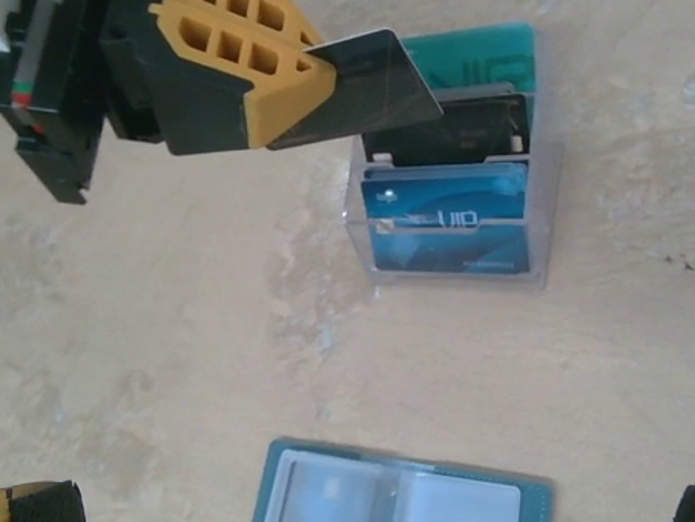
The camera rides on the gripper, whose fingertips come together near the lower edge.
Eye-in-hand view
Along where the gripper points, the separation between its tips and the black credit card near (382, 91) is 17.3 centimetres.
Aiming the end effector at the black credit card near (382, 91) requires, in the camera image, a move up.
